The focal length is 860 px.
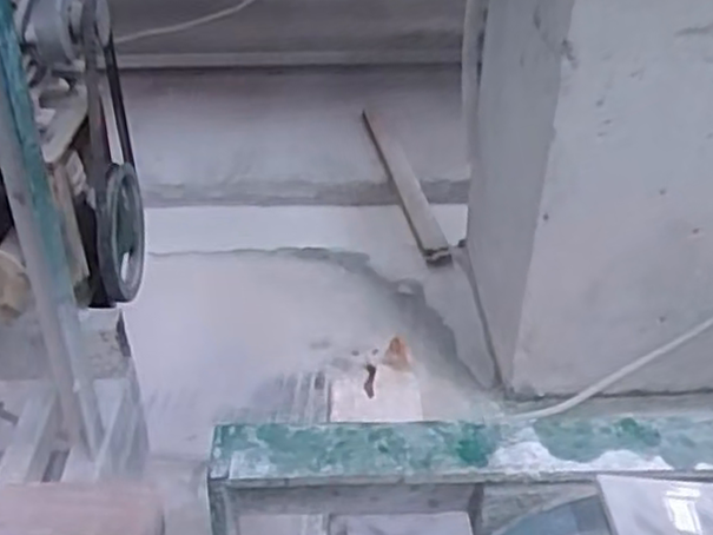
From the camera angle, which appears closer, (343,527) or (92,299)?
(343,527)

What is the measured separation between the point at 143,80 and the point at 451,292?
129.7cm

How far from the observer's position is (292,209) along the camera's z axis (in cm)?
243.7

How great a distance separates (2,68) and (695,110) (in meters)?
1.073

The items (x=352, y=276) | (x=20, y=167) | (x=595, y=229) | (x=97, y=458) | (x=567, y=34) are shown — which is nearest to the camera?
(x=20, y=167)

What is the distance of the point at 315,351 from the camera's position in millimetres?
1876

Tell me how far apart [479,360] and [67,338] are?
111.2 centimetres

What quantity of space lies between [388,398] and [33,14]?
0.673m

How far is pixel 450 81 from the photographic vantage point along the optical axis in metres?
2.858

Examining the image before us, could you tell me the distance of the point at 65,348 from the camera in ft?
3.396

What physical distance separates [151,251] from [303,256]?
39.8 centimetres

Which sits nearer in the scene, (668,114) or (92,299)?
(92,299)

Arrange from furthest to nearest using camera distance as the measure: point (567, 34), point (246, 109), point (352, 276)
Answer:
point (246, 109), point (352, 276), point (567, 34)

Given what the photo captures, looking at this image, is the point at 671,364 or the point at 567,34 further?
the point at 671,364

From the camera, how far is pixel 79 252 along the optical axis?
47.54 inches

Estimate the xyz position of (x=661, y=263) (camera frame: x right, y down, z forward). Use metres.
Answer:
(0.554, -0.007, 1.574)

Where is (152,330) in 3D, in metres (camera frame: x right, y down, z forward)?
(-0.488, 0.151, 2.045)

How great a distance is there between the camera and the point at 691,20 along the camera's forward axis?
1.324 meters

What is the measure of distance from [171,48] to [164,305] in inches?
39.77

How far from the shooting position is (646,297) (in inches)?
63.35

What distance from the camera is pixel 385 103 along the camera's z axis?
2.819 m

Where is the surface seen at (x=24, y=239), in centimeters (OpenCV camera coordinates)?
(-40.7, -3.4, 104.2)

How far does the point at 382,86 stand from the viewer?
2.884 m
